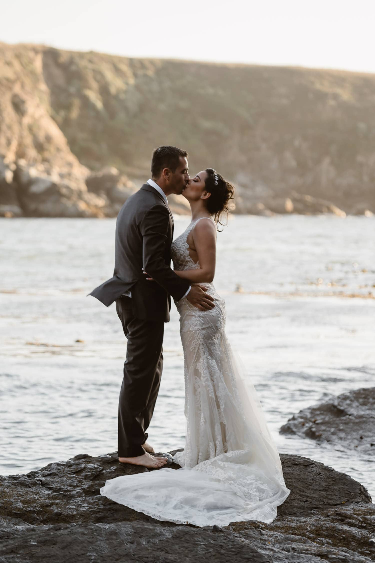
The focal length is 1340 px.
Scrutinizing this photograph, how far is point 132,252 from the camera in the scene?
8.79m

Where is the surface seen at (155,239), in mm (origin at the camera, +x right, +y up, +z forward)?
(-204, 266, 8437)

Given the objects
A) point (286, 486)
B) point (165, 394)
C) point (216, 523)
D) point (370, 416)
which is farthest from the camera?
point (165, 394)

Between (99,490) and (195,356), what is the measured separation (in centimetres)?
147

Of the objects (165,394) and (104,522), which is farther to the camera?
(165,394)

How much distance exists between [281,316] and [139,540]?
2134 centimetres

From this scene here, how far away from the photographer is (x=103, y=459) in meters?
9.07

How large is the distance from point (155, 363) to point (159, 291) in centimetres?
48

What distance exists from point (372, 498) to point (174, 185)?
2.62 meters

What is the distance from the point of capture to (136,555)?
5.66 meters

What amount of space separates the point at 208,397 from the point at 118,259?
3.70 ft

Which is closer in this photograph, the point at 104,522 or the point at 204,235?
the point at 104,522

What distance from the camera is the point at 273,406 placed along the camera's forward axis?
14.4 m

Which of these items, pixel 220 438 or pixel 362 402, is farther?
pixel 362 402

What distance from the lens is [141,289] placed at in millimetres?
8766

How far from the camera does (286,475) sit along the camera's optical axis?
28.5ft

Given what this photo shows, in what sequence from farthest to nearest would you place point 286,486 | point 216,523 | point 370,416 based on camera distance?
1. point 370,416
2. point 286,486
3. point 216,523

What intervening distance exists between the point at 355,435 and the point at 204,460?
3640 millimetres

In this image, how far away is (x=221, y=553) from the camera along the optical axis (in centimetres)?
572

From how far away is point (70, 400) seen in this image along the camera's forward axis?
14523mm

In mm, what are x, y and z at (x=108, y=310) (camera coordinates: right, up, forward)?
(-1664, -610, 28016)

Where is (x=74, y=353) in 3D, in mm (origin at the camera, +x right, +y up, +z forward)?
(-1636, -1043, 19328)

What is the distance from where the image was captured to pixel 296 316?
27.2m
